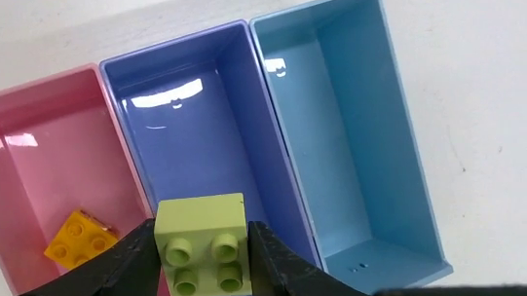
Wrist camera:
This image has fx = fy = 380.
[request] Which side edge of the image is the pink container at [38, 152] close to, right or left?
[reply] Left
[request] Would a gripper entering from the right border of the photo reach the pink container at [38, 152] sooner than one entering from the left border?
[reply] No
